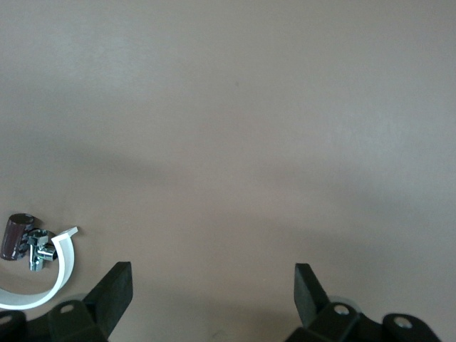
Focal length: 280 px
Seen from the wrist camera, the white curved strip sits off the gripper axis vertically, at 15.0 centimeters down.
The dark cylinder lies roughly 35.2 centimeters from the fingertips.
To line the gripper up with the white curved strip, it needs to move 30.4 centimeters to the left.
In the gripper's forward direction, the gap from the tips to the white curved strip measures 23.6 centimeters.
